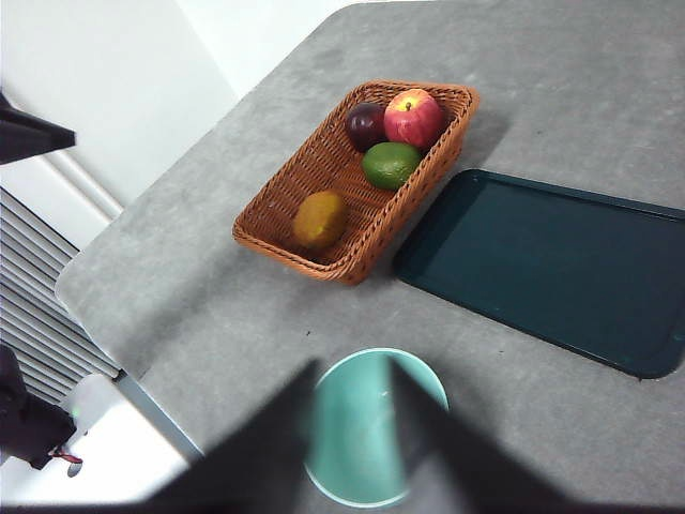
(1) I want the one farther from the camera, the green fruit located at (x=389, y=165) or the empty bowl located at (x=423, y=375).
Solution: green fruit
(2) Report the depth value at the spot at (x=32, y=151). Answer in cm. No need to be exact.
Solution: 30
(3) How much distance separates the camera from the dark tray located at (x=558, y=262)? Answer in cm. No need to be exact.
Solution: 44
(4) distance camera the spot at (x=66, y=412)
Answer in cm. No need to be exact.
Solution: 56
(5) In this image, which is closer: the spot at (x=645, y=255) or the spot at (x=27, y=488)?
Solution: spot at (x=645, y=255)
(6) Give me the depth of the yellowish fruit located at (x=318, y=217). Answer in cm. No need to be exact.
Solution: 53
(7) The wicker basket located at (x=280, y=231) is how far from the camera? Answer in cm. No need to be exact.
Solution: 61
